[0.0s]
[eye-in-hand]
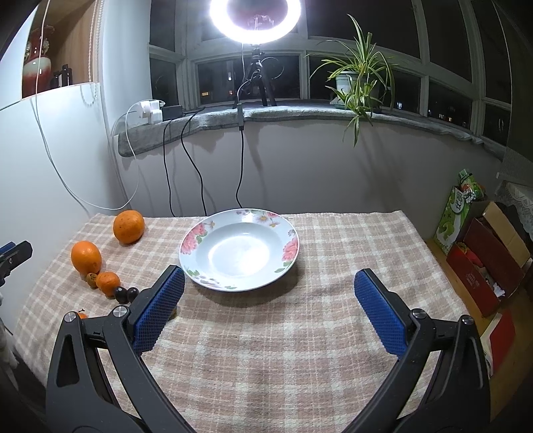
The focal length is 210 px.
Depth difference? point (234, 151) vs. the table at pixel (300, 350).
By about 34.2 centimeters.

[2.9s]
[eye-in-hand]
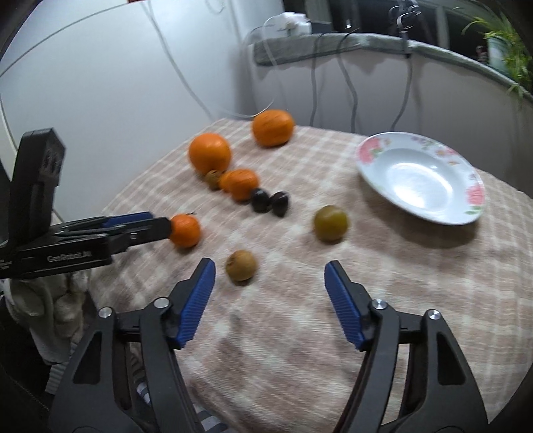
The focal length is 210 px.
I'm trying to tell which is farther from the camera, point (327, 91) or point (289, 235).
Point (327, 91) is the more distant one.

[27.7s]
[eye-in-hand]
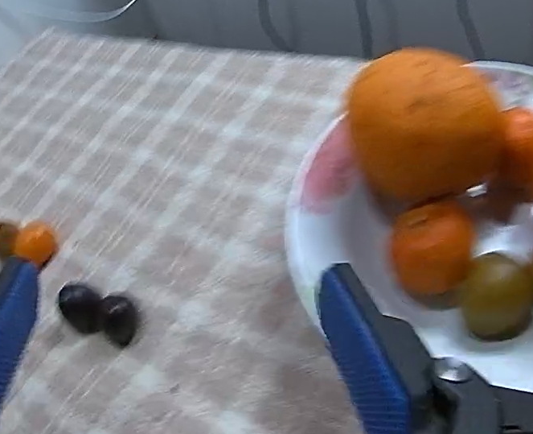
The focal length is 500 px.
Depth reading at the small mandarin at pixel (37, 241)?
The small mandarin at pixel (37, 241) sits about 26.4 centimeters away.

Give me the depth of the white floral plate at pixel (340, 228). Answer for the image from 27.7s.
I'd estimate 21.9 centimeters.

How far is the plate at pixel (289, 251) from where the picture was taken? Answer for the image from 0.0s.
Approximately 27.8 centimeters.

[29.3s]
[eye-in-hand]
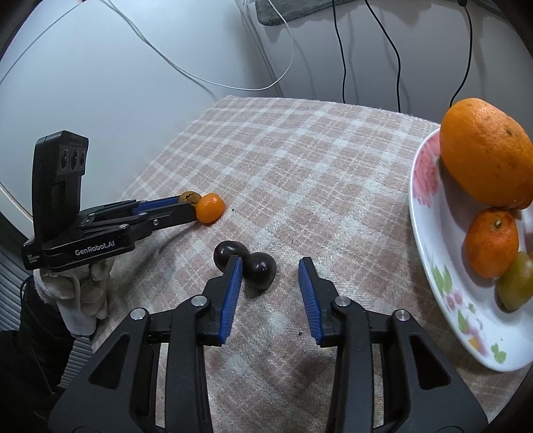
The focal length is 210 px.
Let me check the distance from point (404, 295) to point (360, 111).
Roughly 19.5 centimeters in a straight line.

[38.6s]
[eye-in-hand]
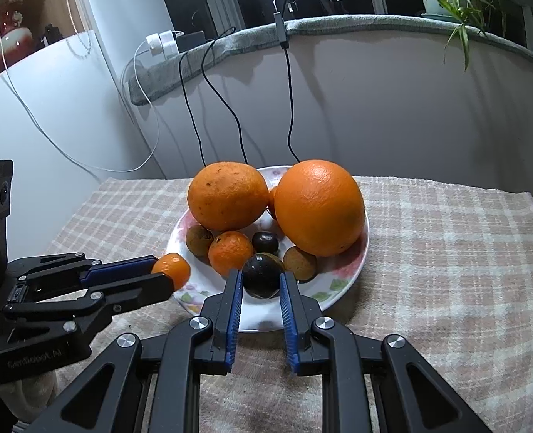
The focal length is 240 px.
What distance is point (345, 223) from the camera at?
Maybe 14.0 centimeters.

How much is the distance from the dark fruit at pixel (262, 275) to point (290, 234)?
Best guess: 4.6 centimeters.

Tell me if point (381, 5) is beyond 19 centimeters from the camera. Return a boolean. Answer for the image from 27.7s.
True

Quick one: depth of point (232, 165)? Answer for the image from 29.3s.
Roughly 21.8 centimeters.

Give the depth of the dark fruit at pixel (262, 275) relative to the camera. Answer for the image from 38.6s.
Close to 12.2 centimeters.

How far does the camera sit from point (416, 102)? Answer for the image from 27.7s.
17.9 centimeters, roughly.

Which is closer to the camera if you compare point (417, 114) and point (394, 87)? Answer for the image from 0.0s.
Should be point (394, 87).

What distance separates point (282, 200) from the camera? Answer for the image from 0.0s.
58.9 centimeters from the camera.

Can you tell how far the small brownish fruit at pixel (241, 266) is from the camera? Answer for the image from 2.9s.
I'd estimate 15.6 centimeters.

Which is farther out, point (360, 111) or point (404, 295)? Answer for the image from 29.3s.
Point (360, 111) sits farther back.

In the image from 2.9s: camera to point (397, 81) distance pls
Depth: 32.7 centimeters.

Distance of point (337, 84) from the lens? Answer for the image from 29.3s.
Estimated at 36.9 centimeters.

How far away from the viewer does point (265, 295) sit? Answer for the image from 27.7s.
I'd estimate 23.2 centimeters.

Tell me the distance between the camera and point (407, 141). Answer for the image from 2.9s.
Somewhere near 23.6 centimeters.

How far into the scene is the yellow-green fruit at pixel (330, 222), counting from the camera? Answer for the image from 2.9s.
About 17.0 centimeters from the camera.

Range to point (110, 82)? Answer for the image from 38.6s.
Estimated at 44.0 centimeters.

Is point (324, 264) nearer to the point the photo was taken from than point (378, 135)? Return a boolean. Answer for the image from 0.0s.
True

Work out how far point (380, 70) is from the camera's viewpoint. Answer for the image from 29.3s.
About 27.5 centimeters from the camera.

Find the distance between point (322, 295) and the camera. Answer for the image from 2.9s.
Depth: 14.4 centimeters.

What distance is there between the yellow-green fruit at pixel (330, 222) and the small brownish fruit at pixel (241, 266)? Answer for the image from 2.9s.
My estimate is 8.3 centimeters.

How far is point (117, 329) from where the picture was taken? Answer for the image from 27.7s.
Approximately 22.2 centimeters.

